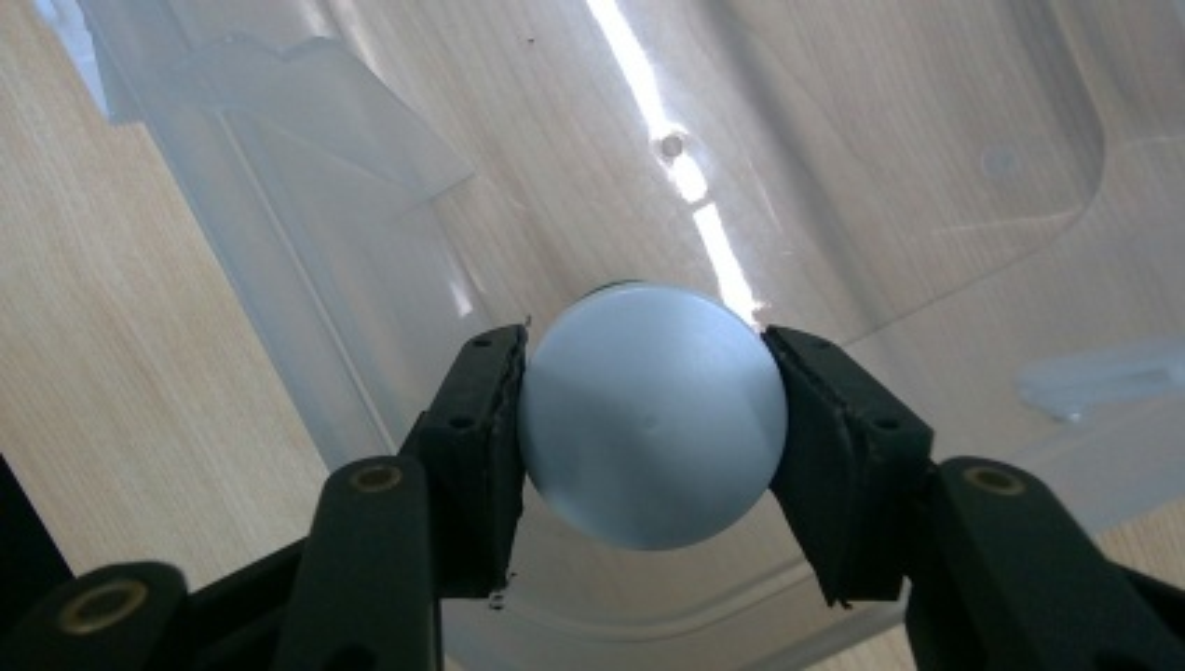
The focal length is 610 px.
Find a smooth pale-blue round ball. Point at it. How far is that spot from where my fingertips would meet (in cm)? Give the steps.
Where the fingertips would meet: at (639, 370), depth ≈ 11.2 cm
Smooth pale-blue round ball: at (649, 415), depth ≈ 8.4 cm
Ahead = object depth − fingertip depth = 8.4 − 11.2 = -2.8 cm
Right of the fingertips ≈ -0.1 cm
Down from the fingertips ≈ 0.4 cm
Straight-line distance = √(ahead² + right² + down²) = √((-2.8)² + (-0.1)² + 0.4²) = 2.8 cm
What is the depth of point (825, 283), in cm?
17.1
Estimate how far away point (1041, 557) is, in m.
0.055
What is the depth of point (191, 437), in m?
0.179
